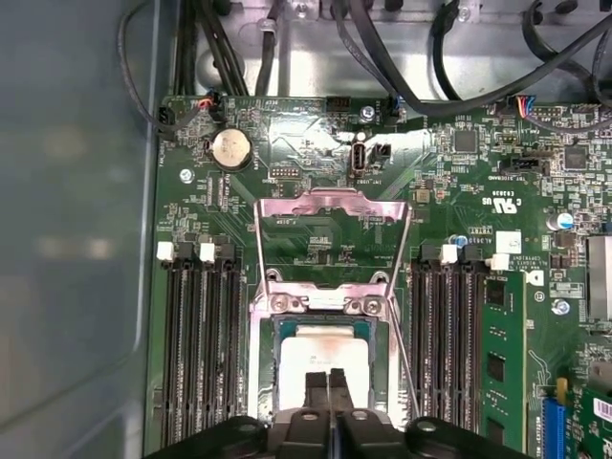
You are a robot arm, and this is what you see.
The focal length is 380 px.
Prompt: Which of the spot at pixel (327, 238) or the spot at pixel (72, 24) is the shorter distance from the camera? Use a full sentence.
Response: Of the spot at pixel (327, 238) and the spot at pixel (72, 24), the shallower in depth is the spot at pixel (72, 24).

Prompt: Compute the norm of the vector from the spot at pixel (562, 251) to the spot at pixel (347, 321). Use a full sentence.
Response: The straight-line distance between the spot at pixel (562, 251) and the spot at pixel (347, 321) is 11.8 centimeters.

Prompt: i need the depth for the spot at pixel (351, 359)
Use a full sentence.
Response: Relative to the camera, the spot at pixel (351, 359) sits at a depth of 18.4 centimeters.

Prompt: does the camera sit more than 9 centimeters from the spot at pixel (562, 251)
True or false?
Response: true

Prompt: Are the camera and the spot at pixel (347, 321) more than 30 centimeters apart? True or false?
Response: false

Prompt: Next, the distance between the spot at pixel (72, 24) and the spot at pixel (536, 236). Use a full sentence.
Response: The spot at pixel (72, 24) and the spot at pixel (536, 236) sit about 22.3 centimeters from each other.

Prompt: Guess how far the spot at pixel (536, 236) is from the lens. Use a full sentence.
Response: The spot at pixel (536, 236) lies at roughly 19.5 centimeters from the camera.

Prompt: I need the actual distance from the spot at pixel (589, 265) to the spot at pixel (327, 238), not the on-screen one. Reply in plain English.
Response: Straight-line distance, the spot at pixel (589, 265) to the spot at pixel (327, 238): 13.5 centimeters.

